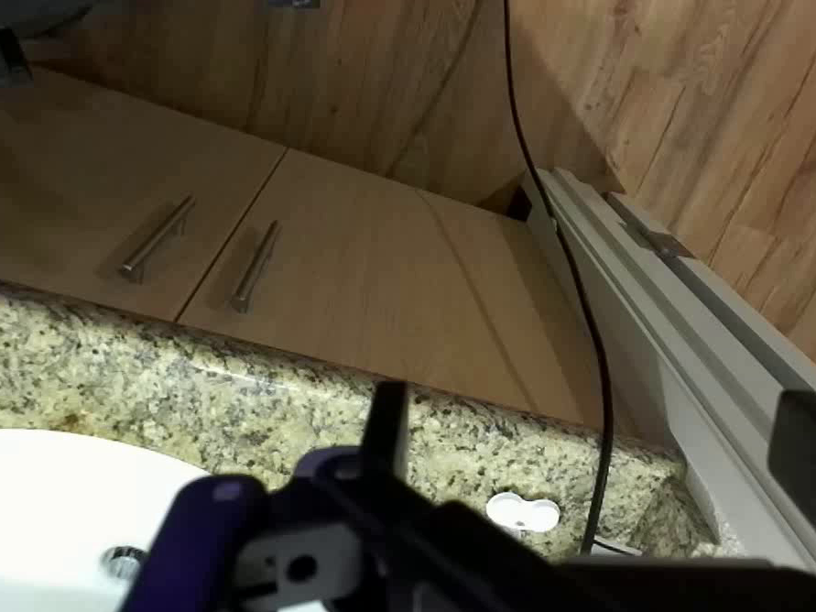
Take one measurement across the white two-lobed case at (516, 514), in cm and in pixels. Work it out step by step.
Physical span ≈ 6.6 cm
Edge pixels: (484, 508), (558, 523)
Apparent span = sqrt((558 - 484)^2 + (523 - 508)^2) = 76 px
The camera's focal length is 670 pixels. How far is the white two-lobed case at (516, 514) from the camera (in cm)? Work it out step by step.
Distance = focal length * physical span / apparent span = 670 * 6.6 / 76 = 58.2 cm
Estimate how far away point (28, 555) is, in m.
0.566
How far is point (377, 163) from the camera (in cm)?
135.0
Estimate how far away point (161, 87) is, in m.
1.244
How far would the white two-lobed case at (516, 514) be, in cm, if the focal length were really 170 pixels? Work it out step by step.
Distance = focal length * physical span / apparent span = 170 * 6.6 / 76 = 14.8 cm
